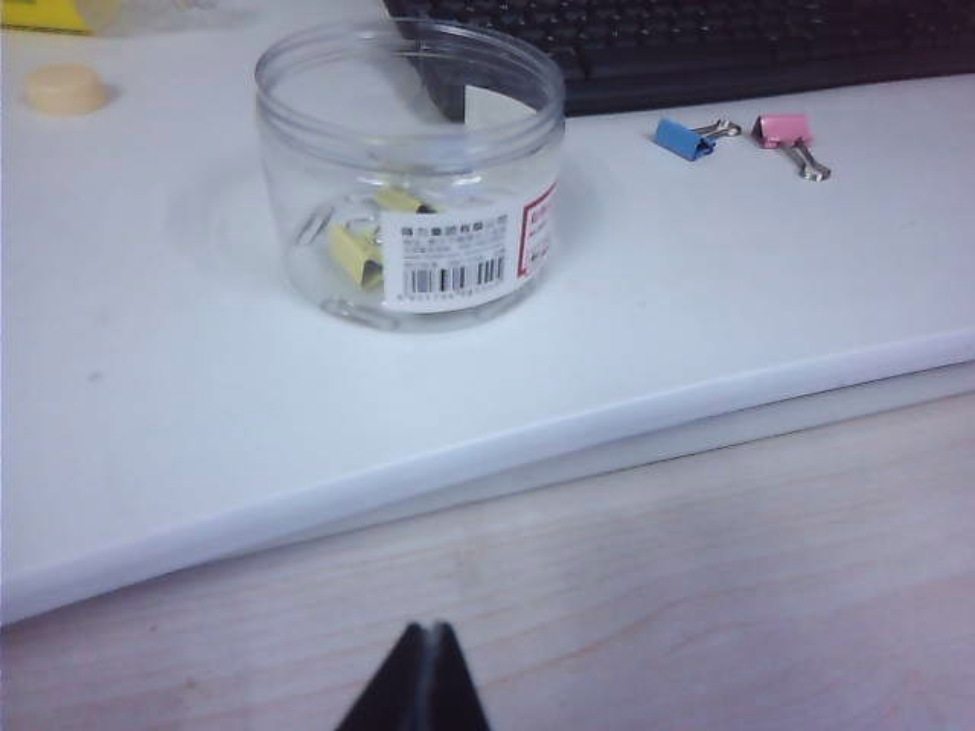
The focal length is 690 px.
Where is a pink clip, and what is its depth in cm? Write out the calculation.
Location: (773, 130)
Edges: (753, 130), (809, 130)
Apparent size = 809 - 753 = 56 px
Real size ≈ 2.8 cm
Depth = focal length × real size / apparent size = 690 × 2.8 / 56 = 34.5 cm
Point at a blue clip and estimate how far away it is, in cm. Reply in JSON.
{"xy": [689, 143], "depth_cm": 33.2}
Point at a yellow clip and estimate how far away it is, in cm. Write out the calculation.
Location: (357, 255)
Edges: (329, 226), (381, 279)
Apparent size = √((381 - 329)² + (279 - 226)²) = 74 px
Real size ≈ 2.2 cm
Depth = focal length × real size / apparent size = 690 × 2.2 / 74 = 20.5 cm
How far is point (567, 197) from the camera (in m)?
0.301
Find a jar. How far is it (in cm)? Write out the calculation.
Location: (451, 189)
Edges: (265, 174), (556, 174)
Apparent size = 556 - 265 = 291 px
Real size ≈ 9.2 cm
Depth = focal length × real size / apparent size = 690 × 9.2 / 291 = 21.8 cm
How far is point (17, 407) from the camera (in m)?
0.200
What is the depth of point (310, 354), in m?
0.223
